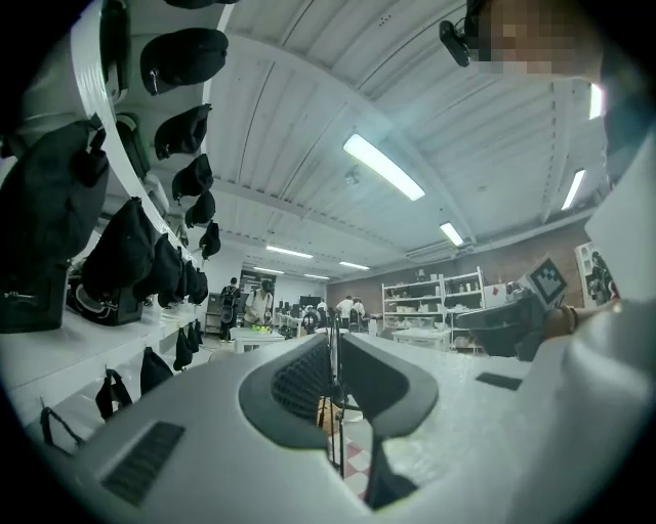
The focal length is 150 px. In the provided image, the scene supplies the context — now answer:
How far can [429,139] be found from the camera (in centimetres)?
127.5

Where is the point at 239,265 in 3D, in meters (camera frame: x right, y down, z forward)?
(-2.777, 0.196, 4.344)

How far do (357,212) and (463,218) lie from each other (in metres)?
2.020

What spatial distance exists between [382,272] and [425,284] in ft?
5.114

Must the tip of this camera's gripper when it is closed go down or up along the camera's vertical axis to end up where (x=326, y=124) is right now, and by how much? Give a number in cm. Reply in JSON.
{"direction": "up", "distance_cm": 143.0}

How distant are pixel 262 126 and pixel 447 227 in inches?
121.90

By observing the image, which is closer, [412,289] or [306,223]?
[306,223]

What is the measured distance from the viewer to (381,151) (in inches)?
47.49

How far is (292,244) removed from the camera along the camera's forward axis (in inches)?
171.75

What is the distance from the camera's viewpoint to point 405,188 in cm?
161.5

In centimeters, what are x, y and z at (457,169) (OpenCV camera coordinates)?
(172.0, -121.5, 155.0)

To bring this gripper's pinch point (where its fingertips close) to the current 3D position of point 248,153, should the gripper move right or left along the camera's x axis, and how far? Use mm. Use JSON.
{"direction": "left", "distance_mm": 1022}

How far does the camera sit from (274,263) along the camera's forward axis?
486.5 centimetres

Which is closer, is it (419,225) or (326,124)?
(326,124)

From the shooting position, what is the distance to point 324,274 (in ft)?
17.126

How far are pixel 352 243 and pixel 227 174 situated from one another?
3.197 m

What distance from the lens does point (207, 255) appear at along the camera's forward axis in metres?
1.223

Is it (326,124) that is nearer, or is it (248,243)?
(326,124)

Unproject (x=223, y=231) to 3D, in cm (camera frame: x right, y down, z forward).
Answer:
(-279.1, -72.6, 358.0)

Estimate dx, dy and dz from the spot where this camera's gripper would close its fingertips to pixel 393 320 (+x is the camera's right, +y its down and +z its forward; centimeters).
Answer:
(198.9, 190.3, 438.4)

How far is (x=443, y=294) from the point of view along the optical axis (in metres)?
3.419

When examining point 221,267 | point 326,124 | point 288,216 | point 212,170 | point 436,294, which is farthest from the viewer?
point 221,267

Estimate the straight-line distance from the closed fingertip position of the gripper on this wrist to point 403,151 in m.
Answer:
2.056

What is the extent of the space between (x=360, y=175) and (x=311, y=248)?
10.695 feet

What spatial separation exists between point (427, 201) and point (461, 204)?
696mm

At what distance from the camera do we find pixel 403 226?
10.427 ft

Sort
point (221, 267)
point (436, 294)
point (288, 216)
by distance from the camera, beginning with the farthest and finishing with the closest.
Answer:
1. point (221, 267)
2. point (436, 294)
3. point (288, 216)
